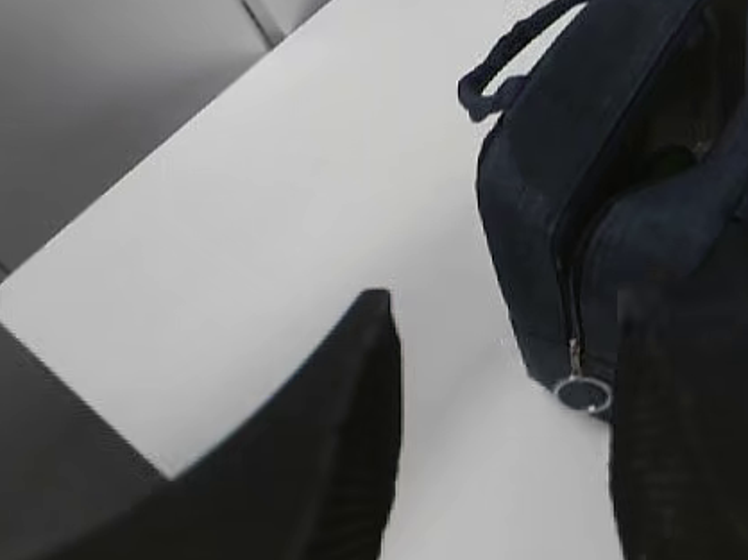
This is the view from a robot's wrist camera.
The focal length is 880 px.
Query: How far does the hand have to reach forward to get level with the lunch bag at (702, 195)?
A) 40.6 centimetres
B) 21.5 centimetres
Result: B
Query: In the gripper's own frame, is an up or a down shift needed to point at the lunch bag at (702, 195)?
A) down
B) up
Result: A
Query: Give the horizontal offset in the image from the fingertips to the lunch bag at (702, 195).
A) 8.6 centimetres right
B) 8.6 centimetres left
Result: A
